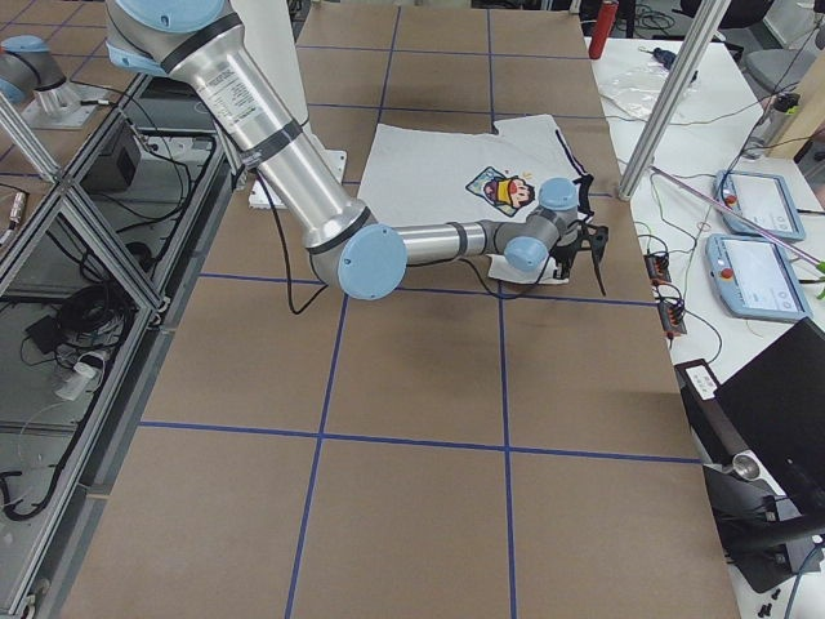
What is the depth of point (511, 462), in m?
0.990
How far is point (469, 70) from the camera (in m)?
1.865
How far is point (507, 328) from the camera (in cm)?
117.9
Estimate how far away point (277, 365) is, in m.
1.118
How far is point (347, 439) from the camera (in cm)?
102.0
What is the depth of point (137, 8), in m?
0.509
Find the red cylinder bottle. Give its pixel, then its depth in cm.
(605, 21), 198.0 cm
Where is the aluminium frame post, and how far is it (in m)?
(676, 92), 1.141 m
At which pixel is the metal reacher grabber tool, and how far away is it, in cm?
(709, 199), 156.0 cm
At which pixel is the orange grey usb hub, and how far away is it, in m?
(658, 267), 1.380 m
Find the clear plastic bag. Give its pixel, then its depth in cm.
(637, 89), 196.9 cm
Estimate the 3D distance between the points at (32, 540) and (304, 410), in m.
1.240
